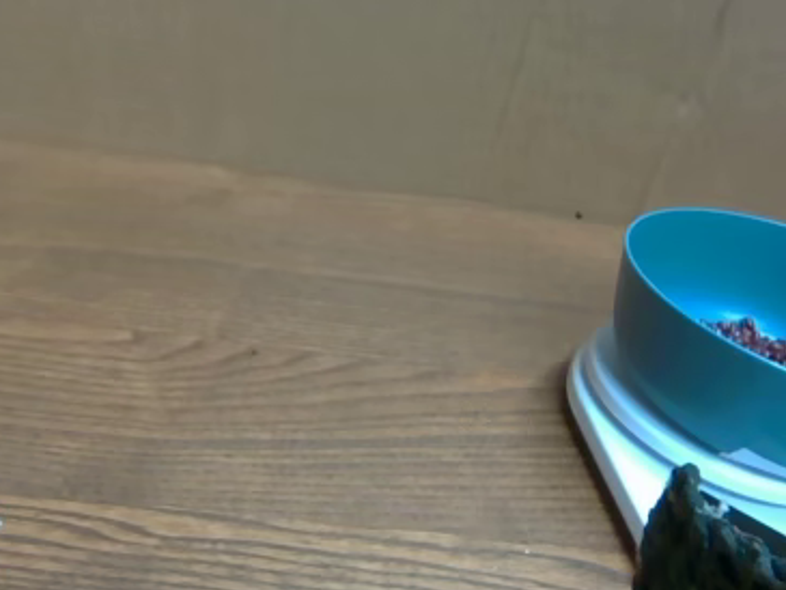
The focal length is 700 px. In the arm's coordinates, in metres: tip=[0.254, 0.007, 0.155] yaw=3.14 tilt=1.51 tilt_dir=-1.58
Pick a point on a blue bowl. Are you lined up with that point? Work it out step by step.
Blue bowl: at (720, 265)
Going straight down, the gripper lands: below the image
Offset right in the image: about 0.249 m
Offset up in the image: about 0.286 m
Image right, in the arm's axes = (cos(yaw), sin(yaw)) = (cos(3.14), sin(3.14)) = (-1.000, 0.002)
Image up, in the arm's axes = (-sin(yaw), cos(yaw)) = (-0.002, -1.000)
Move = offset right * image right + offset up * image up = 0.249 * (-1.000, 0.002) + 0.286 * (-0.002, -1.000) = (-0.250, -0.286) m
New position = tip + move = (0.254, 0.007) + (-0.250, -0.286) = (0.004, -0.279) m
Distance to move = sqrt((-0.250)^2 + (-0.286)^2) = 0.380 m
Lined up (within 0.02 m)? 0.380 >= 0.02, so no
